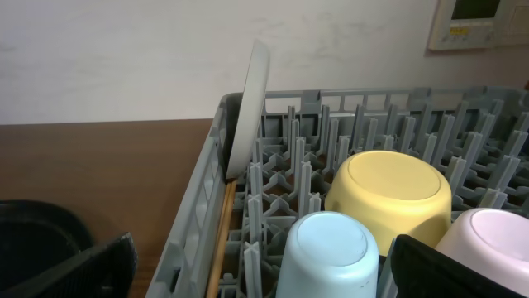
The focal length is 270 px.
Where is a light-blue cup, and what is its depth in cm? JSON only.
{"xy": [329, 264], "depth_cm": 15.3}
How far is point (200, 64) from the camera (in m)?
0.568
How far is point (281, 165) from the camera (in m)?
0.416
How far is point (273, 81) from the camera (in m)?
0.583
